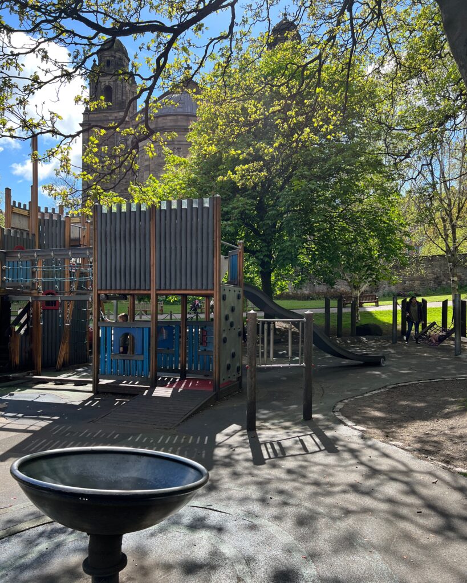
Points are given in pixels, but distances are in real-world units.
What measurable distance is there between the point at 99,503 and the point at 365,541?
273cm

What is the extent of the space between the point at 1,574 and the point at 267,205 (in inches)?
750

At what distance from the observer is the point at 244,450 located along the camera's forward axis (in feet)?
23.5

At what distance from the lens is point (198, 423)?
8883 millimetres

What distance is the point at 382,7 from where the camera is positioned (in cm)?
1376

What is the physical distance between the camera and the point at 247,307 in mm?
31266

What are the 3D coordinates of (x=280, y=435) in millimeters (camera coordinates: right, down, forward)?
(777, 2373, 7887)

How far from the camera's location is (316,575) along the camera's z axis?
382 centimetres

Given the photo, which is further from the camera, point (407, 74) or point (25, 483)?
point (407, 74)

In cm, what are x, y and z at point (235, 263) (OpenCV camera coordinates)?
(6, -76, 1302)

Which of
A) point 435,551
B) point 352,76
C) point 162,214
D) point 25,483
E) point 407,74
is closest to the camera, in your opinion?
point 25,483

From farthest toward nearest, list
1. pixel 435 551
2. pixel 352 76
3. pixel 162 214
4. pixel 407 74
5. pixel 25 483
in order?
1. pixel 352 76
2. pixel 407 74
3. pixel 162 214
4. pixel 435 551
5. pixel 25 483

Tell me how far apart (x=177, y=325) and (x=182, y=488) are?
973 cm

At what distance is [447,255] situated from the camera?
2486cm

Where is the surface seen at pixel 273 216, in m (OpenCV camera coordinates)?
(1.71, -3.19, 20.27)

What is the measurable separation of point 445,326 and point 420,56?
37.3ft

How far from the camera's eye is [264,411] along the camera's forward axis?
9.77 m

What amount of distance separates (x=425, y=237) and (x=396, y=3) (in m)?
23.9

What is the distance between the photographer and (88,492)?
284cm

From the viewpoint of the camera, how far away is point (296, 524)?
471cm

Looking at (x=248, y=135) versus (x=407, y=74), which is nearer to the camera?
(x=407, y=74)

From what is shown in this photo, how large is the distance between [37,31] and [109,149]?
667 centimetres
